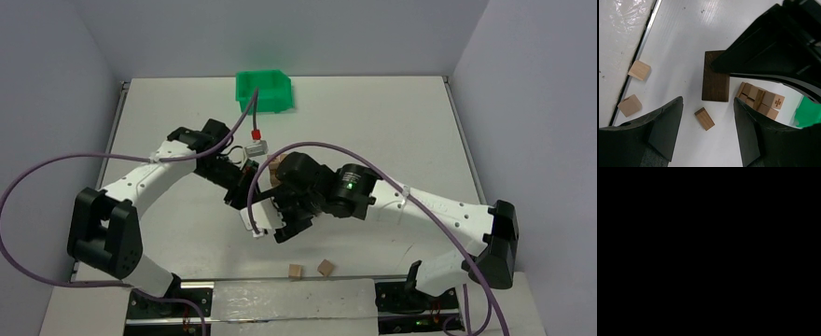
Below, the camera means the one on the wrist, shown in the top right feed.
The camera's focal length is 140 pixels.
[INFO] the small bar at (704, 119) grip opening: 3.0 centimeters
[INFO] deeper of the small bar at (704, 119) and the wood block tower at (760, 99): the small bar
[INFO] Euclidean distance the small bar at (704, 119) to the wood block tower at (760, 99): 14.9 centimeters
